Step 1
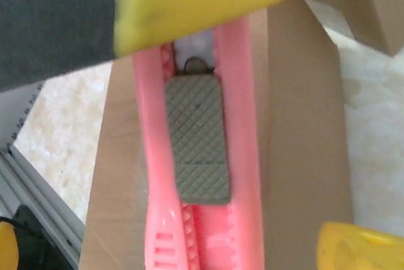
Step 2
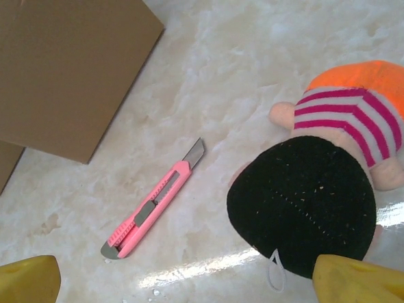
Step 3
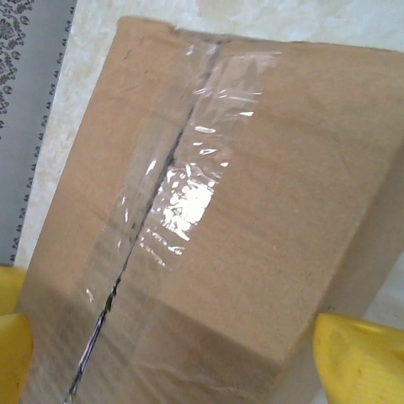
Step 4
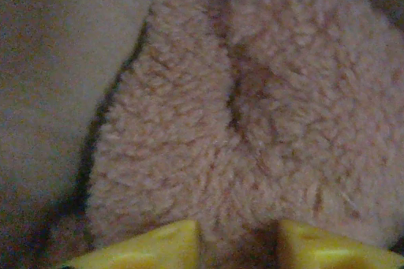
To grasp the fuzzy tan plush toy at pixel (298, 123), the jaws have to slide right.
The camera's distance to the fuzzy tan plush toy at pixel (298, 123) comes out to ninety-three millimetres.
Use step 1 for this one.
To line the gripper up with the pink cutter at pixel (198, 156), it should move seven millimetres right and twenty-four millimetres up.
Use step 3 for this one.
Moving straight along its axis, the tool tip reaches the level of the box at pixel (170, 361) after twelve millimetres.
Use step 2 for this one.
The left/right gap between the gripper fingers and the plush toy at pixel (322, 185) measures eighty-seven millimetres right.
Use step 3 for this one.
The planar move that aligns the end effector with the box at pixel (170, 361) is zero millimetres left and twenty-eight millimetres down.
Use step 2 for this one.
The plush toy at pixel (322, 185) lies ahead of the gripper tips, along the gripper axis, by seventy-nine millimetres.
